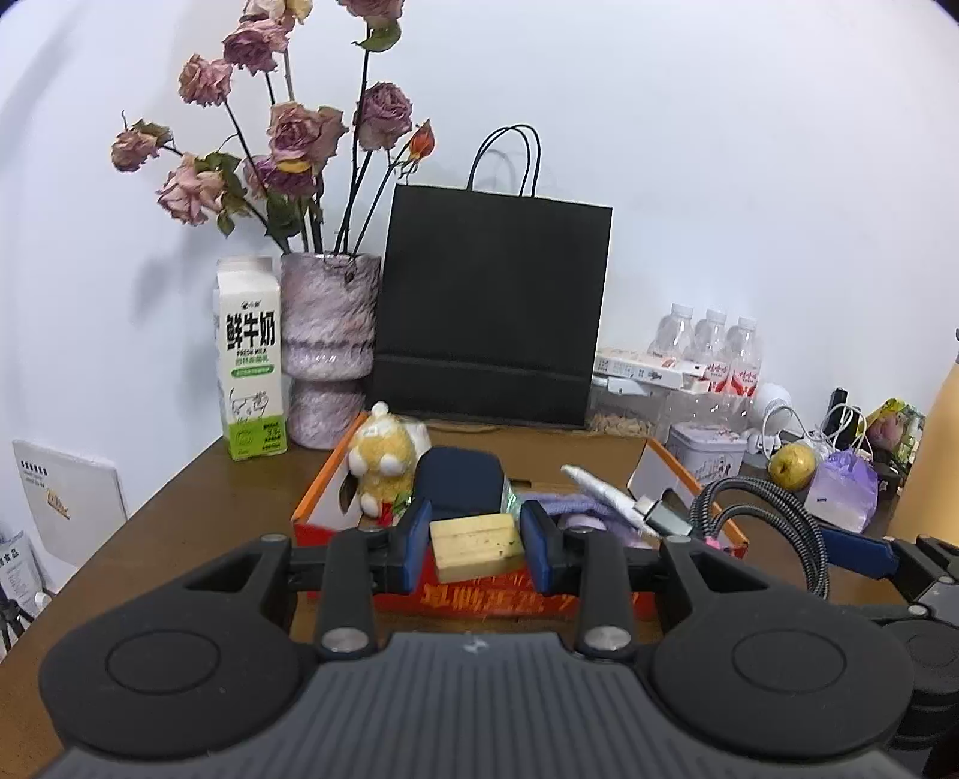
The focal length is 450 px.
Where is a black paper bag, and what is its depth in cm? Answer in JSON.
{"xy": [492, 312], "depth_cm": 49.4}
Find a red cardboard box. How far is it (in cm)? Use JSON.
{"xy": [480, 594], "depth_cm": 27.8}
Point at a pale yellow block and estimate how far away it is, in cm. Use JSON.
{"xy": [477, 547], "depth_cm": 13.6}
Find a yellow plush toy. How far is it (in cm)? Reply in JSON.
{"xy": [381, 465], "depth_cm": 35.7}
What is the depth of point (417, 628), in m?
0.28
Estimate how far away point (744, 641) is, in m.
0.05
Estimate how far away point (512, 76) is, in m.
0.50
